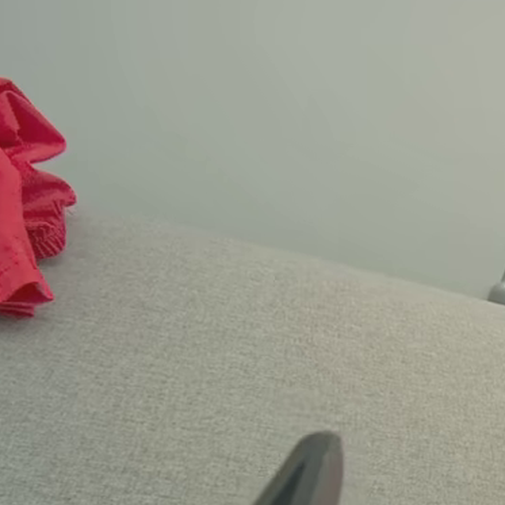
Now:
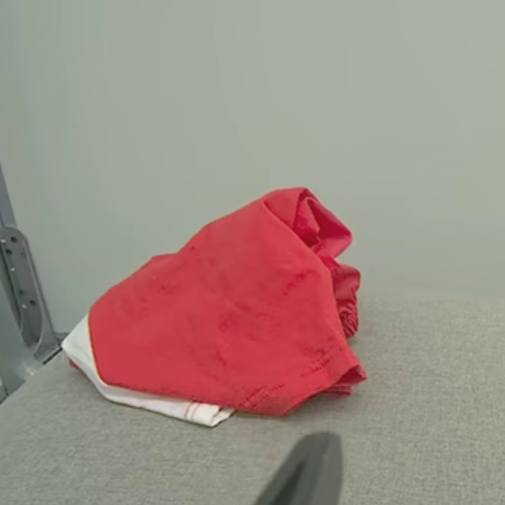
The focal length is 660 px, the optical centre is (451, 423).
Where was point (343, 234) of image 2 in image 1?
[53, 140]
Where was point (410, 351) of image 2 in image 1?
[126, 280]
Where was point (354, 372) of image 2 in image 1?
[32, 290]
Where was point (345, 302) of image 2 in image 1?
[44, 215]
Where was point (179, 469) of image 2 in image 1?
out of view
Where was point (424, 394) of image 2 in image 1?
[126, 326]
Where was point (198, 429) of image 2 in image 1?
out of view
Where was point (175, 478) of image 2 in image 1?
out of view
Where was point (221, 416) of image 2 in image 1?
out of view
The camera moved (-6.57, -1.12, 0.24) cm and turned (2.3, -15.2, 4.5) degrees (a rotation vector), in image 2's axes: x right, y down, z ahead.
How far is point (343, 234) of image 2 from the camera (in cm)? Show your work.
In image 1: (53, 140)
Lens distortion: too large to triangulate
Depth ≈ 44.3 cm
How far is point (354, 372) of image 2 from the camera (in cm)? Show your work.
In image 1: (32, 290)
Lens distortion: too large to triangulate
Depth ≈ 37.6 cm
